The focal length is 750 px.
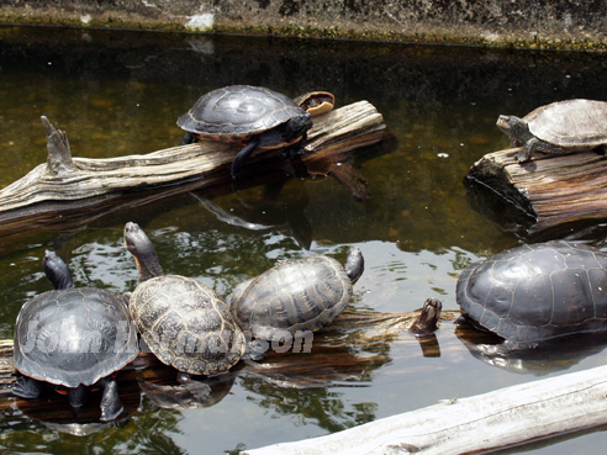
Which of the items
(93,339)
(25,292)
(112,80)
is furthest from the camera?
(112,80)

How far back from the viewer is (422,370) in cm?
421

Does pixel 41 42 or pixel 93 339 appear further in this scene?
pixel 41 42

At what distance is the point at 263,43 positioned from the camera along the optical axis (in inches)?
372

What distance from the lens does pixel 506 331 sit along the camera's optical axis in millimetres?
4238

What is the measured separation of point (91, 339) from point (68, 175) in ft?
7.60

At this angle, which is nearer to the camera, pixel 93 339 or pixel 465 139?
pixel 93 339

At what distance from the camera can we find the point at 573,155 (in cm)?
603

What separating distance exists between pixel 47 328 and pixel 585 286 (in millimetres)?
2983

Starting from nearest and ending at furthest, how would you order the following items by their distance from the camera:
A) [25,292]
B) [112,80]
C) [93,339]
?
[93,339]
[25,292]
[112,80]

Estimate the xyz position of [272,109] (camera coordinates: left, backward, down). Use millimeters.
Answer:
(265, -6400, -1005)

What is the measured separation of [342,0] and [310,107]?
3.03m

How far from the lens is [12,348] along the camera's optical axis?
159 inches

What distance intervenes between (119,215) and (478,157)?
3.18 m

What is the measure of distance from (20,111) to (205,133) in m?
2.35

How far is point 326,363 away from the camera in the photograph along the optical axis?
4.25m

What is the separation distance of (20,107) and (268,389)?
4882 millimetres

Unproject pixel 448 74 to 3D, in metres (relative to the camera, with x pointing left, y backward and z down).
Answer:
(-1.64, -8.46, -1.73)

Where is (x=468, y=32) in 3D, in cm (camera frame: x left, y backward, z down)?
(-202, -917, -240)

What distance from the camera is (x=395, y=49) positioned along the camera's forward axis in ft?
30.3

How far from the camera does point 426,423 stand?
3512 millimetres

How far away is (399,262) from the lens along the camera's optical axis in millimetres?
5279
